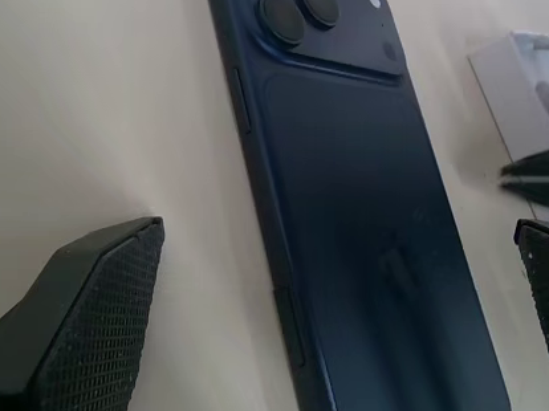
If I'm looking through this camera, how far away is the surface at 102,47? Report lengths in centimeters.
It's about 11.2 cm away.
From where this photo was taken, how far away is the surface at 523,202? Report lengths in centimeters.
I'd estimate 22.6 cm.
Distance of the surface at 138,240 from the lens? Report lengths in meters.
I'd estimate 0.087 m.
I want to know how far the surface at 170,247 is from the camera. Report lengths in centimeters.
The camera is 10.8 cm from the surface at 170,247.
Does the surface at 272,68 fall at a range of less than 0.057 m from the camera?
No
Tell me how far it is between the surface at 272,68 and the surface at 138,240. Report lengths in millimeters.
About 64 mm.
